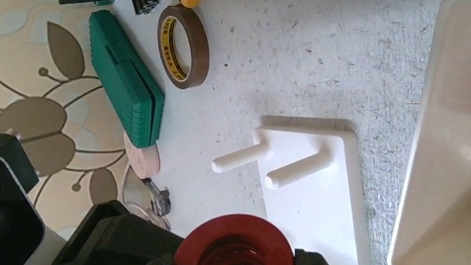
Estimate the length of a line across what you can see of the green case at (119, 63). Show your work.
Actual size: about 24.5 cm
Endpoints: (94, 12), (156, 137)
Size in pixels = sqrt((156 - 94)^2 + (137 - 12)^2) = 140 px
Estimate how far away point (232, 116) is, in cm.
43.7
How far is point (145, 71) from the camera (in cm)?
60.0
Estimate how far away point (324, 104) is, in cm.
31.2
